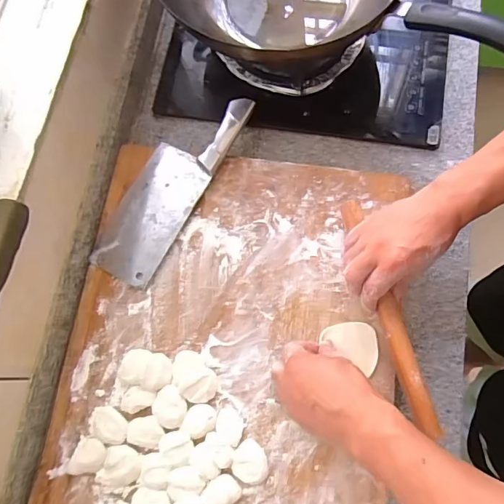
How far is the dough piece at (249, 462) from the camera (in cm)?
48.4
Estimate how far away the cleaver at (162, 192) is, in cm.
56.2
